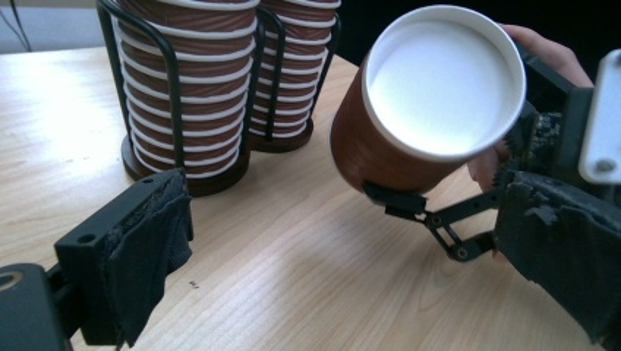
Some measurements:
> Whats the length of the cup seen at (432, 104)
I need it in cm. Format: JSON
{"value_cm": 11.2}
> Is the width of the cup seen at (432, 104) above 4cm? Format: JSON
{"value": true}
